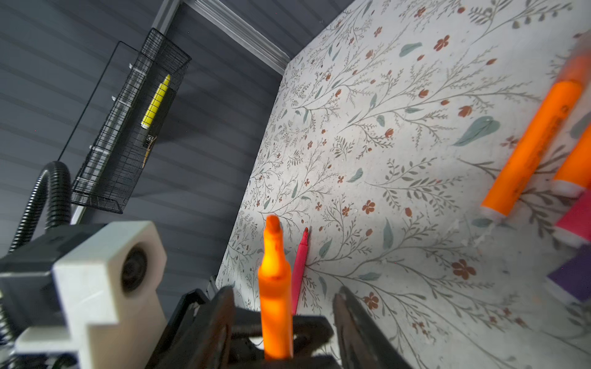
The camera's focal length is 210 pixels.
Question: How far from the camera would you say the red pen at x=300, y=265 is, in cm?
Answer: Around 30.9cm.

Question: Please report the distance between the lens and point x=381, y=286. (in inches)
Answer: That's 8.3in.

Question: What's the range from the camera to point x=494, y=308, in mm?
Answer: I'd estimate 143mm.

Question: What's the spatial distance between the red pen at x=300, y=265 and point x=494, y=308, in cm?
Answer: It's about 20.9cm.

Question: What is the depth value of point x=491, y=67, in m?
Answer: I'd estimate 0.193m.

